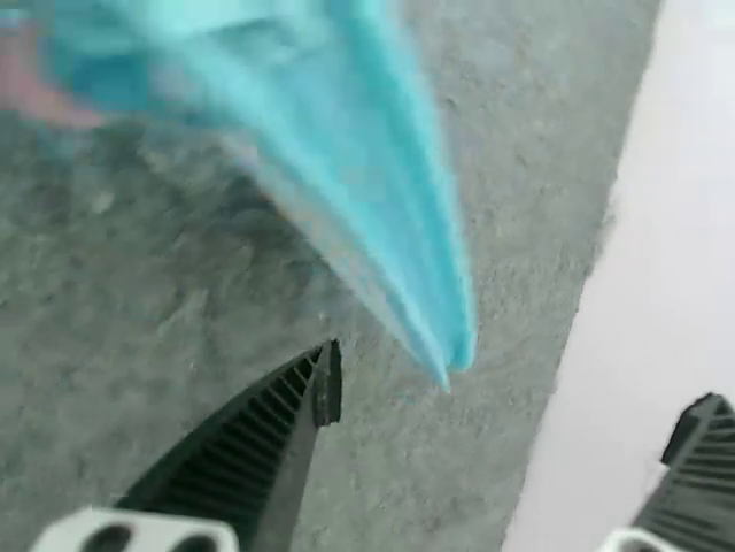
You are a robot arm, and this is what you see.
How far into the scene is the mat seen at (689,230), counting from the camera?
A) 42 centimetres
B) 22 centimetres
A) 42 centimetres
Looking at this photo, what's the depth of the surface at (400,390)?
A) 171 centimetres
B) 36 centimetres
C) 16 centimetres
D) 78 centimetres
B) 36 centimetres
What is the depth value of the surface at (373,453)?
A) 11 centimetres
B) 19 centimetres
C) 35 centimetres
C) 35 centimetres
